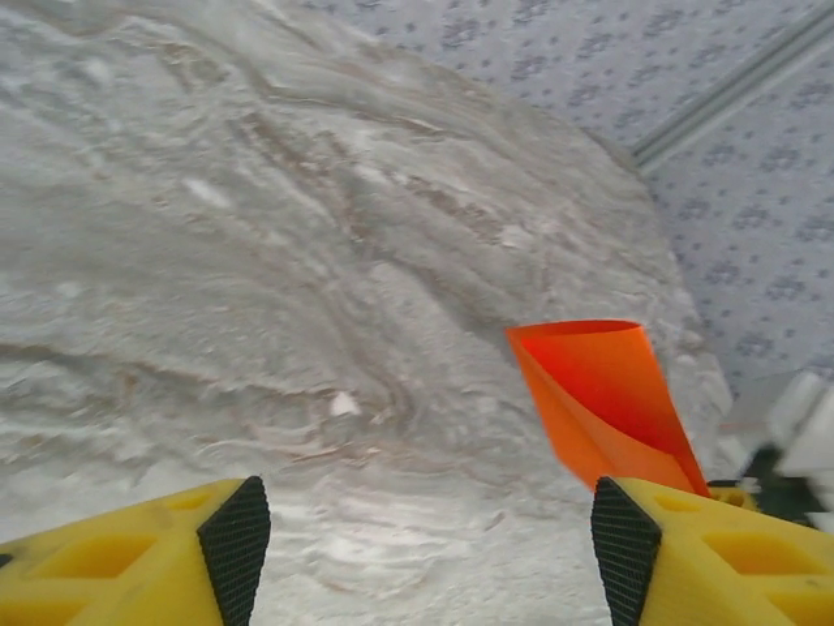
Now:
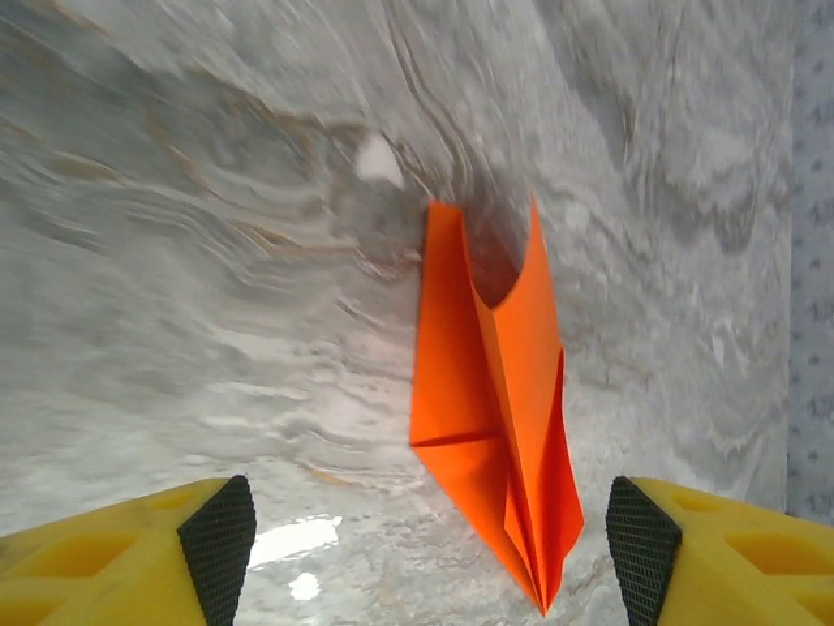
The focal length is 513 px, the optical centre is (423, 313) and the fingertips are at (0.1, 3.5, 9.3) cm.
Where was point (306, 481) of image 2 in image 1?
[323, 589]
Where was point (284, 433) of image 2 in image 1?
[307, 559]
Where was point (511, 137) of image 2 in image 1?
[425, 370]
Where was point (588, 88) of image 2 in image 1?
[478, 326]
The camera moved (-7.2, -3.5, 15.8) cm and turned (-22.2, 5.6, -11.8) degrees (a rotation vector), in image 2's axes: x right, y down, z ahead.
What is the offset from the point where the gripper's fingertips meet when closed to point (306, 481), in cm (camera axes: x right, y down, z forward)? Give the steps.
Same point in image 1: (323, 589)
Lens distortion: small
Without the rotation = (323, 589) rotated by (22.2, -5.6, 11.8) degrees = (253, 345)
Shift in y = 345 - 481 = -136 px
Pixels from centre = 345 - 313 = 32 px
Depth = (focal length · move down - pixels from centre · move ahead) / shift = (513 · (-3.5) - 32 · 15.8) / (-136) = (-1795.5 - 505.6) / (-136) = -2301.1 / (-136) = 16.9 cm
Right of the camera = (x - centre x) · depth / focal length = (306 - 423) · 16.9 / 513 = -3.9 cm
Down from the camera = (y - centre y) · depth / focal length = (481 - 313) · 16.9 / 513 = 5.5 cm
From the fingertips = (right, down, depth) - fingertips = (-3.9, 5.5, 16.9) - (0.1, 3.5, 9.3) = (-4.0, 2.0, 7.6) cm
Between the fingers? no
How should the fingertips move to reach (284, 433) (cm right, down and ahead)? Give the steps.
Same point in image 1: (307, 559)
Lens distortion: small
Without the rotation = (307, 559) rotated by (22.2, -5.6, 11.8) degrees = (240, 317)
Shift in y = 317 - 433 = -116 px
Pixels from centre = 317 - 313 = 4 px
Depth = (focal length · move down - pixels from centre · move ahead) / shift = (513 · (-3.5) - 4 · 15.8) / (-116) = (-1795.5 - 63.2) / (-116) = -1858.7 / (-116) = 16.0 cm
Right of the camera = (x - centre x) · depth / focal length = (284 - 423) · 16.0 / 513 = -4.3 cm
Down from the camera = (y - centre y) · depth / focal length = (433 - 313) · 16.0 / 513 = 3.7 cm
From the fingertips = (right, down, depth) - fingertips = (-4.3, 3.7, 16.0) - (0.1, 3.5, 9.3) = (-4.4, 0.2, 6.7) cm
Between the fingers? no
